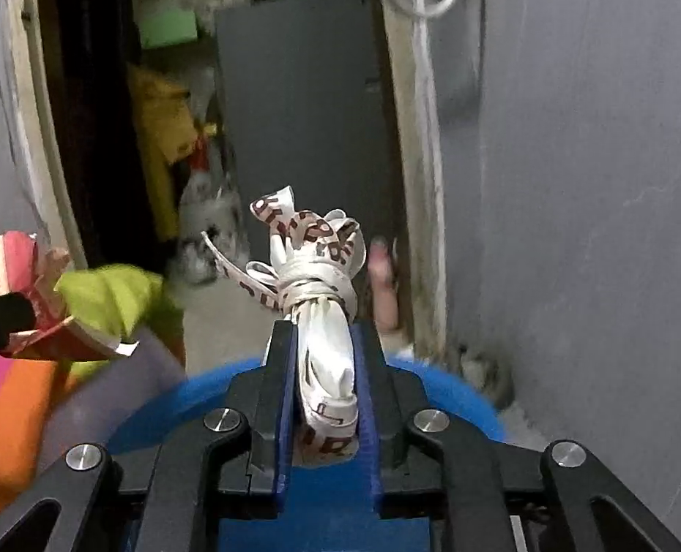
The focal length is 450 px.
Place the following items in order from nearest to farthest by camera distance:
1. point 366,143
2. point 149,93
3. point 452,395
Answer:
point 452,395
point 366,143
point 149,93

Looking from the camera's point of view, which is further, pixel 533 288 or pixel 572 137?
pixel 533 288

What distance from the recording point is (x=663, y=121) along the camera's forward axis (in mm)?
362

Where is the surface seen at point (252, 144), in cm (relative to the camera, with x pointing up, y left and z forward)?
(32.6, 21.8, 107.4)

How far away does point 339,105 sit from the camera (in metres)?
1.092

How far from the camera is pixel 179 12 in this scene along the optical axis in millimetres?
1545

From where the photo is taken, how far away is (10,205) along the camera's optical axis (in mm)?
680

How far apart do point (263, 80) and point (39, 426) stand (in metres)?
1.005

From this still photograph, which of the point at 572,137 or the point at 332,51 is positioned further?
the point at 332,51

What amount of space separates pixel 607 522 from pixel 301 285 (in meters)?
0.113

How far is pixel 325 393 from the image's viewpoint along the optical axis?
0.114m

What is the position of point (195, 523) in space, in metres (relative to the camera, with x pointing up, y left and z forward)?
(-0.036, 0.020, 0.055)

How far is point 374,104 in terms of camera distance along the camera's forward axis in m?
1.113

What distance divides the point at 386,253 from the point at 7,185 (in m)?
0.850

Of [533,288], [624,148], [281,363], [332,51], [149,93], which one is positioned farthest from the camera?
[149,93]

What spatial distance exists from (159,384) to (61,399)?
134mm

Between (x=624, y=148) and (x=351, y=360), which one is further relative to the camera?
(x=624, y=148)

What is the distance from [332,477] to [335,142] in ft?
2.928

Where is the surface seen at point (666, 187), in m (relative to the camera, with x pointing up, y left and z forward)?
(0.080, -0.352, 0.383)

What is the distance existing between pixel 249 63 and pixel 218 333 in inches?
28.49

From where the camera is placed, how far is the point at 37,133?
2.136ft

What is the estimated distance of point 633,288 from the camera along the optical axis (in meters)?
0.471

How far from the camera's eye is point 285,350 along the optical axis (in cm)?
11.3
